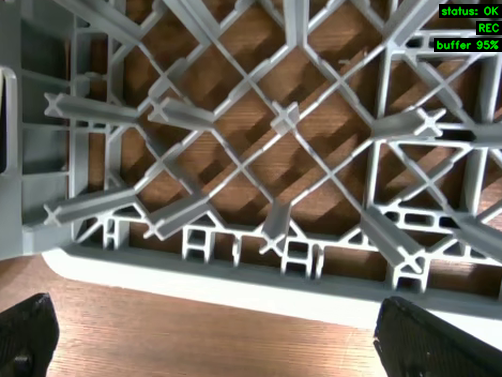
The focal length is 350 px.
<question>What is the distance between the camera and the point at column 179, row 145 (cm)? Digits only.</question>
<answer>22.6</answer>
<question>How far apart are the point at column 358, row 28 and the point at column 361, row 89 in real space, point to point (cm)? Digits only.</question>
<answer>3.7</answer>
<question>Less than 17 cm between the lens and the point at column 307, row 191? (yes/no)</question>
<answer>no</answer>
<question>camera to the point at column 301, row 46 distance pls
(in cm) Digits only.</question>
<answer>22.0</answer>
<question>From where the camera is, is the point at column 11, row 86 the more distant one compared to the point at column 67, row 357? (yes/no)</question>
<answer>no</answer>
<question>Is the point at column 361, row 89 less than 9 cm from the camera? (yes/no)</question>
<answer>no</answer>
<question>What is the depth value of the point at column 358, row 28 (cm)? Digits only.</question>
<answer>22.0</answer>
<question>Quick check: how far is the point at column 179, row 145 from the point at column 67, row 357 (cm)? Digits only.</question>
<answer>21.1</answer>
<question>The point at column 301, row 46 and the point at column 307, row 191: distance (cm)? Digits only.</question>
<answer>9.1</answer>
